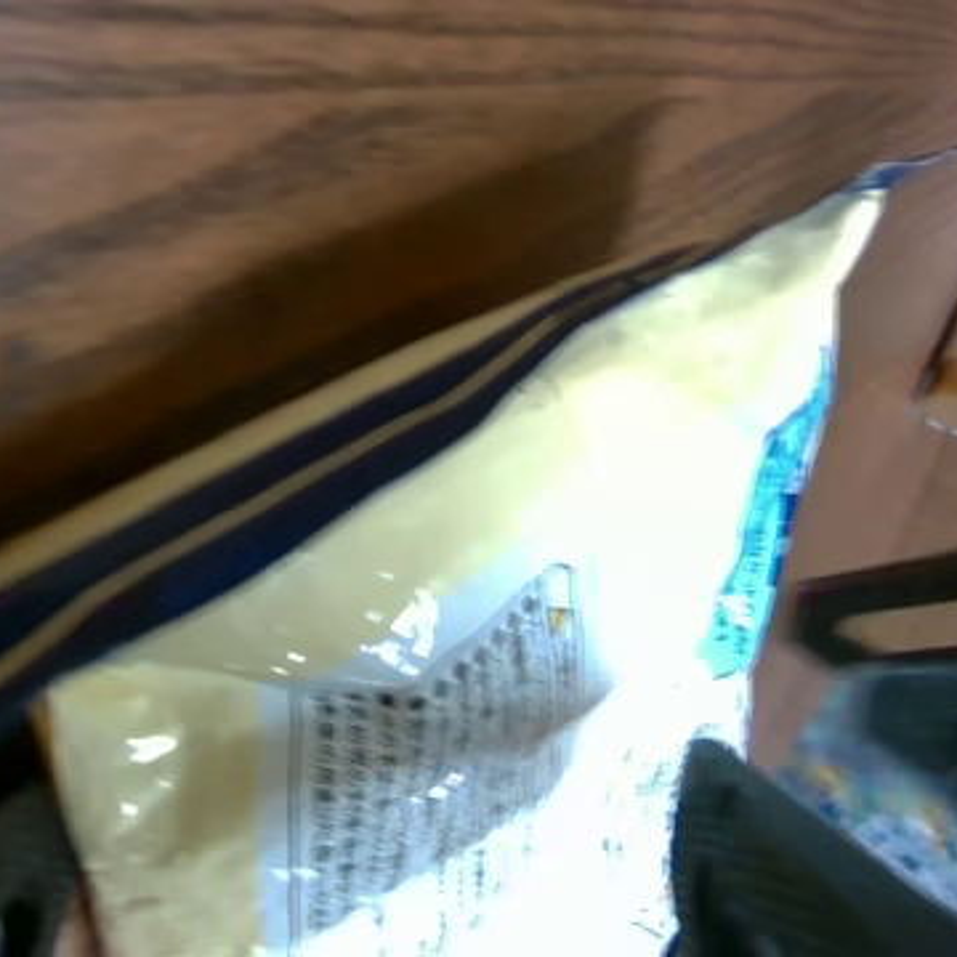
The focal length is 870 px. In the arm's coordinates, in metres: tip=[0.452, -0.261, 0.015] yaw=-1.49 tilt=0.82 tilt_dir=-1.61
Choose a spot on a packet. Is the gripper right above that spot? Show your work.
Packet: pixel (487, 695)
Spot straight below the gripper: (344, 785)
Offset right in the image: about 0.018 m
Offset up in the image: about 0.005 m
Image right, in the arm's axes = (cos(yaw), sin(yaw)) = (cos(-1.49), sin(-1.49)) = (0.081, -0.997)
Image up, in the arm's axes = (-sin(yaw), cos(yaw)) = (0.997, 0.081)
Move = offset right * image right + offset up * image up = 0.018 * (0.081, -0.997) + 0.005 * (0.997, 0.081) = (0.006, -0.018) m
Goal = tip + move = (0.452, -0.261) + (0.006, -0.018) = (0.458, -0.279) m
Length of the move = sqrt(0.006^2 + (-0.018)^2) = 0.019 m
Lined up (within 0.02 m)? 0.019 < 0.02, so yes
